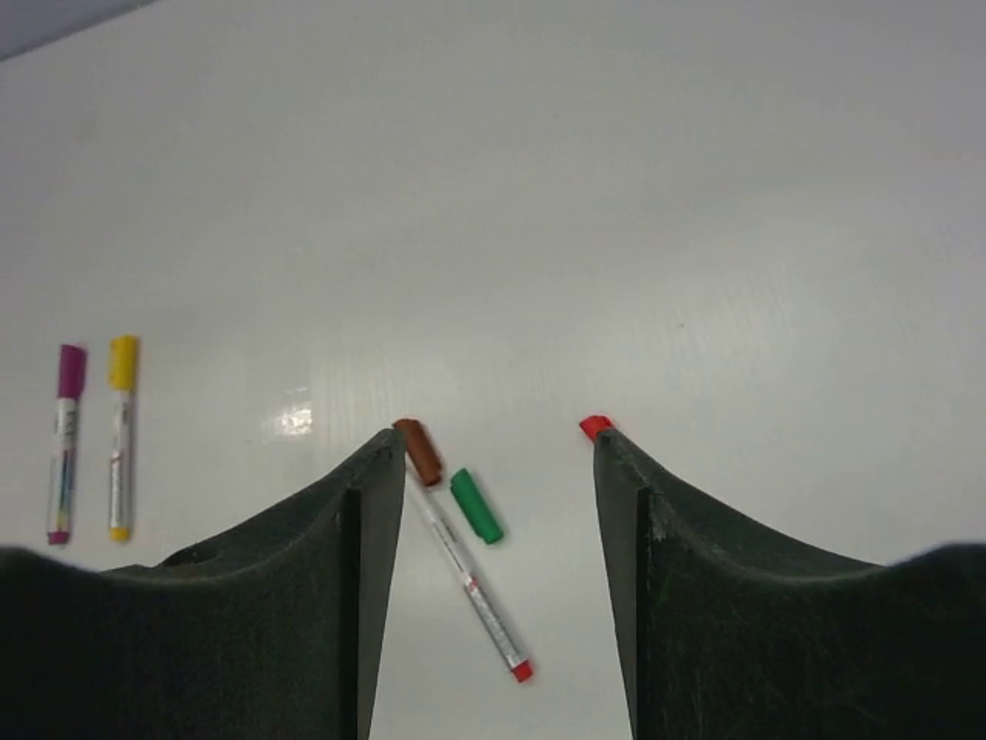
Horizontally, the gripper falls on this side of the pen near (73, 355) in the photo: right
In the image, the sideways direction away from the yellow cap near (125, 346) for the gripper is right.
